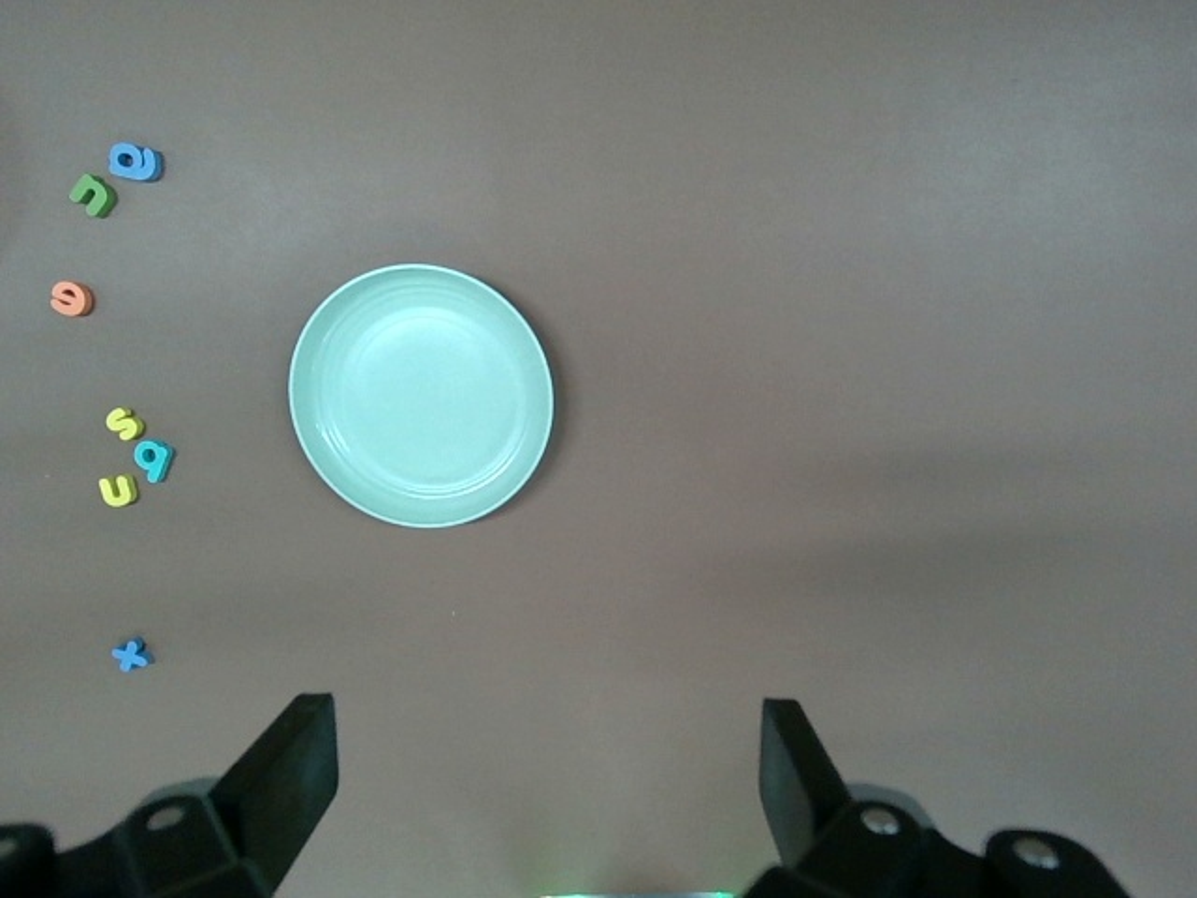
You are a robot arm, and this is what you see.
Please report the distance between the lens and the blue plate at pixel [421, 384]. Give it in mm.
It's 559 mm away.
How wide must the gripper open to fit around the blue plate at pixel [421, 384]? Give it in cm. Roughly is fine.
Somewhere near 20 cm.
